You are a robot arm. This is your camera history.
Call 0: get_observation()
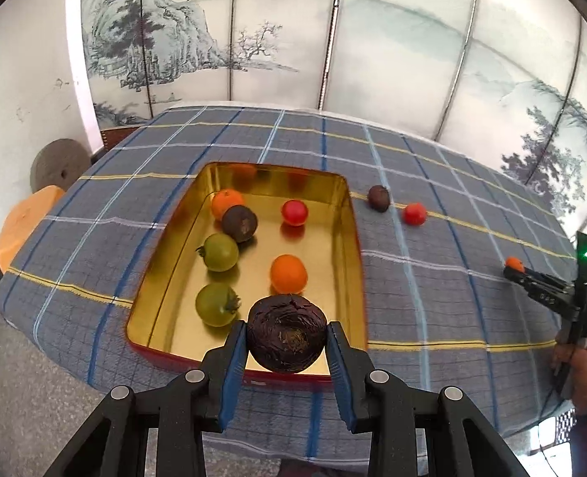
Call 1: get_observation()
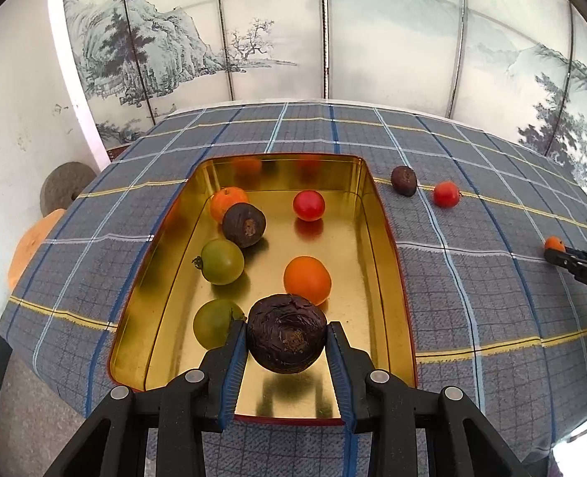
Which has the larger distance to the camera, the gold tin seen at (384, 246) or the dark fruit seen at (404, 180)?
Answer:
The dark fruit sits farther back.
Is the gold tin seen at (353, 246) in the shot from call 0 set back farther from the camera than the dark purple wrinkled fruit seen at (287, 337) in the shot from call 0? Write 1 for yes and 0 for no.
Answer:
1
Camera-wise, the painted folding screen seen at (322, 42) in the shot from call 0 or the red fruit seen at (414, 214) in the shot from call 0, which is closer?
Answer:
The red fruit is closer to the camera.
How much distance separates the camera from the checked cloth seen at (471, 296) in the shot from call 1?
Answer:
Depth: 7.2 in.
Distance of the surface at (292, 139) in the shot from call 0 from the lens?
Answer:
Roughly 18.5 in.
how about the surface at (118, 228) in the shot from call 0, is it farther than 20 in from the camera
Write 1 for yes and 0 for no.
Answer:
0
